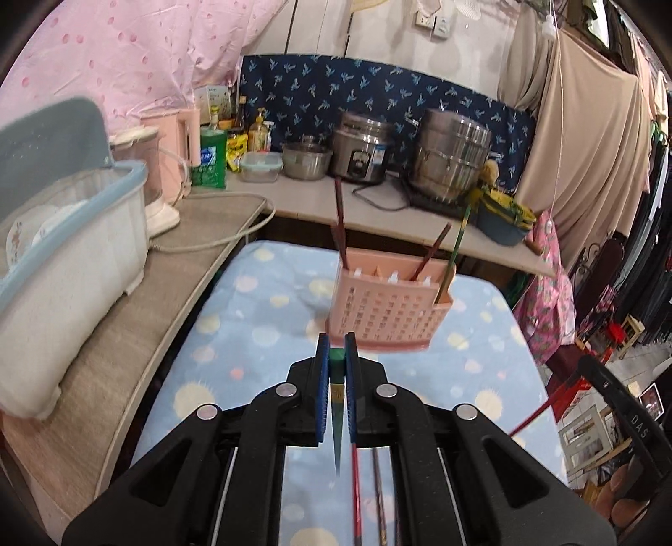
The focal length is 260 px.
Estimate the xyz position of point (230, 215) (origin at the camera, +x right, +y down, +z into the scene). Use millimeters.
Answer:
(-247, -132, 555)

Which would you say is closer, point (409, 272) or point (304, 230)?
point (409, 272)

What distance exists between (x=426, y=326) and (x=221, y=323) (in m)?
0.337

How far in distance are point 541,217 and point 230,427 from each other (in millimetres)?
1416

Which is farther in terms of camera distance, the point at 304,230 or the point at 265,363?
the point at 304,230

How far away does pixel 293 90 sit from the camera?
3.118 feet

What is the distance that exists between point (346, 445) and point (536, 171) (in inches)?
52.10

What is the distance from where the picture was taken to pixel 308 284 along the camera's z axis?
51.1 cm

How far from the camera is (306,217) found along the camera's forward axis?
0.683m

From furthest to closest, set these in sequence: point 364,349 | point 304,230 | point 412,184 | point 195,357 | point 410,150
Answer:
1. point 410,150
2. point 412,184
3. point 304,230
4. point 364,349
5. point 195,357

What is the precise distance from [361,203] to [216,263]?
522 millimetres

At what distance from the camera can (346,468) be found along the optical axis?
9.96 inches

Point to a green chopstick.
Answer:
(336, 403)

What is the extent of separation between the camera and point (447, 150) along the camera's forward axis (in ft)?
2.420

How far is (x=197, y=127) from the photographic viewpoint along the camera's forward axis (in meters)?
0.484

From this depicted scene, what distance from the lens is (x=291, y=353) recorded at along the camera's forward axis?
0.381 metres

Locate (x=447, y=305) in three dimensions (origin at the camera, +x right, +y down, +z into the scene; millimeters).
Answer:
(170, 50, 369)

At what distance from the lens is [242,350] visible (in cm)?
36.6
